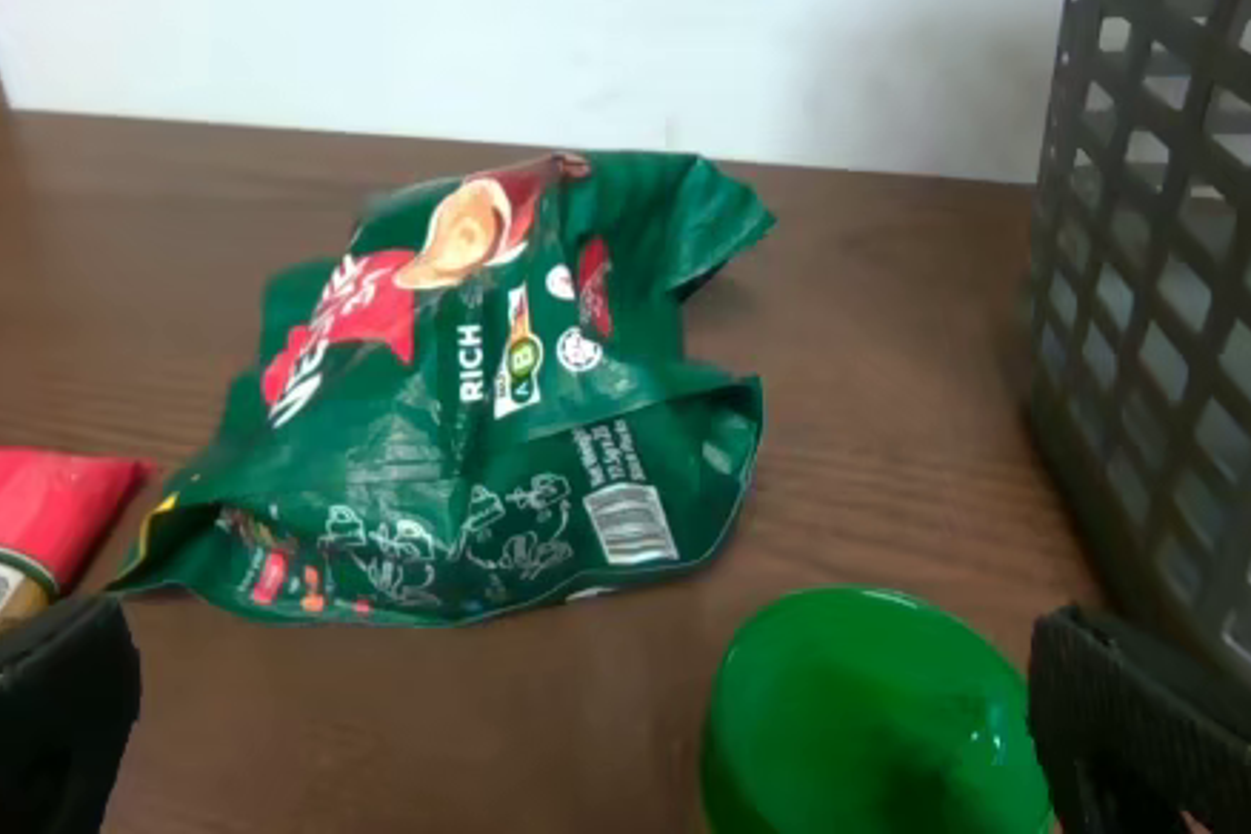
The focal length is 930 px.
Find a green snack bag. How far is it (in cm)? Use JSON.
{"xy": [475, 461], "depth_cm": 27.2}
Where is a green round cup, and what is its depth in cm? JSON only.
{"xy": [869, 738], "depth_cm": 18.0}
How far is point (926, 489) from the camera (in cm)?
35.5
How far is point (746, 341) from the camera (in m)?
0.44
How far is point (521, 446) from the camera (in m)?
0.27
